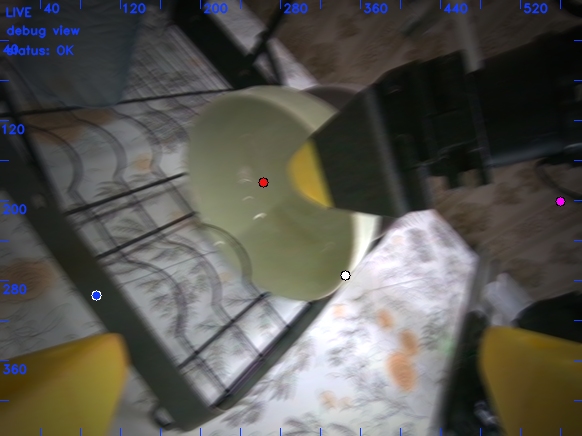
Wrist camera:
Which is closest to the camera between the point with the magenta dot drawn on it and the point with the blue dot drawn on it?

The point with the blue dot drawn on it

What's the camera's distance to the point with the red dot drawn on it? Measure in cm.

28.5 centimetres

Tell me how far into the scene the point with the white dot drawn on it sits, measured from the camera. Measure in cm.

22.0 centimetres

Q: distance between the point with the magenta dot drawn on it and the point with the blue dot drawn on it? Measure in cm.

68.1 centimetres

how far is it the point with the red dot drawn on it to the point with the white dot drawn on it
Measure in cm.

10.7 centimetres

